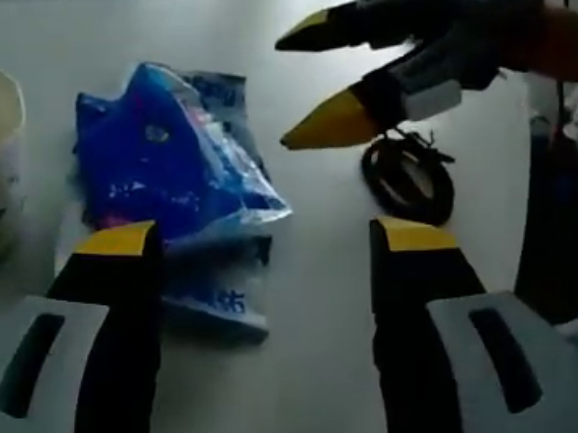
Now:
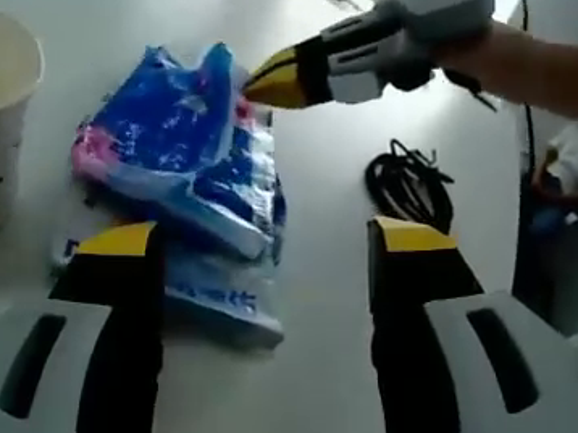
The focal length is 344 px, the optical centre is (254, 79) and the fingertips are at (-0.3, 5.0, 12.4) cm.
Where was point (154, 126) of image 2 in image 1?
[144, 149]
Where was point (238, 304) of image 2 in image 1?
[226, 304]
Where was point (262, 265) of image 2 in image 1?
[250, 265]
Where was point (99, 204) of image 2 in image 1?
[96, 221]
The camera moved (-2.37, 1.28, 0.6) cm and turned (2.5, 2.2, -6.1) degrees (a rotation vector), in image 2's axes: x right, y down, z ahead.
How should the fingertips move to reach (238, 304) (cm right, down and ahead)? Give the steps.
Same point in image 1: (226, 304)
Lens distortion: too large to triangulate
Depth by eye: about 13.0 cm
Right of the camera: about -0.7 cm
Down from the camera: about 10.1 cm
Offset = (right, down, depth) - fingertips = (-0.7, 10.1, 13.0) - (-0.3, 5.0, 12.4) = (-0.4, 5.1, 0.6) cm
Would the fingertips close on that exact spot? no
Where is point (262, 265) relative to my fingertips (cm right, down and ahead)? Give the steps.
Same point in image 1: (250, 265)
Lens distortion: significant, but it mostly cancels in the depth
Without the rotation = (250, 265) rotated by (-2.5, -2.2, 6.1) degrees = (215, 283)
Disparity in x = 215 - 262 = -47 px
Pixels from centre = 215 - 254 = -39 px
Depth = (focal length * move right - pixels from centre * move ahead) / disparity = (344 * (-2.37) - (-39) * 0.6) / (-47) = (-815.28 - (-23.4)) / (-47) = -791.88 / (-47) = 16.8 cm
Right of the camera: about 0.4 cm
Down from the camera: about 10.1 cm
Offset = (right, down, depth) - fingertips = (0.4, 10.1, 16.8) - (-0.3, 5.0, 12.4) = (0.7, 5.1, 4.4) cm
Would the fingertips close on that exact spot? no
